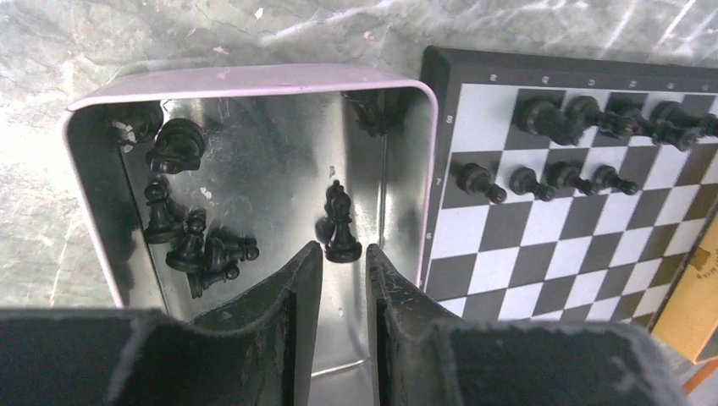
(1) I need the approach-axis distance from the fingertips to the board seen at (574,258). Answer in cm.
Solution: Around 5.2cm forward.
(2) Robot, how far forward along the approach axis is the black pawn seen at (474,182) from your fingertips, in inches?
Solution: Still 1.8in.
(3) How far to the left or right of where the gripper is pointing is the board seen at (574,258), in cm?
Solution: 15.6cm right.
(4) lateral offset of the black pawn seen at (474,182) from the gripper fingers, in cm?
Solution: Something like 6.5cm right.
